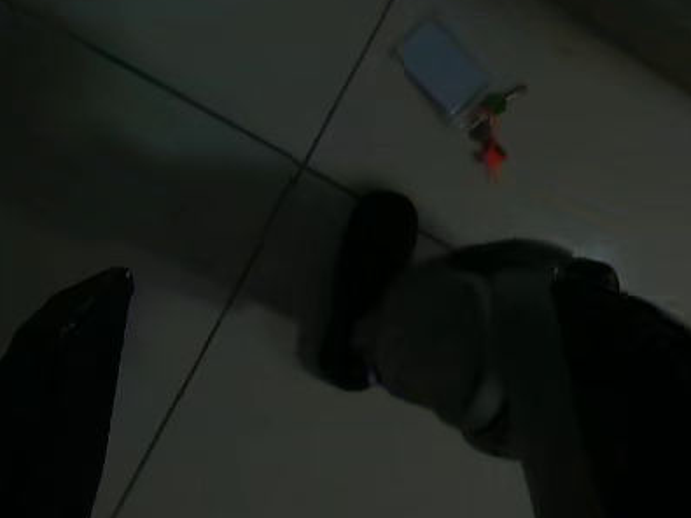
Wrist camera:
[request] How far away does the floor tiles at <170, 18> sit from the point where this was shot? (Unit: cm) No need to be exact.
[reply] It's roughly 58 cm from the lens.
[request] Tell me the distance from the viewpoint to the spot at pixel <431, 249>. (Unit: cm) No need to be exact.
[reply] Roughly 66 cm.
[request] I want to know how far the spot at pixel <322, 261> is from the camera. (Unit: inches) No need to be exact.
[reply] The depth is 25 in.
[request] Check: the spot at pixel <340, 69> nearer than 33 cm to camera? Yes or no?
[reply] no
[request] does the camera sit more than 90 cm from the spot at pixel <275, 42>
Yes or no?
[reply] no
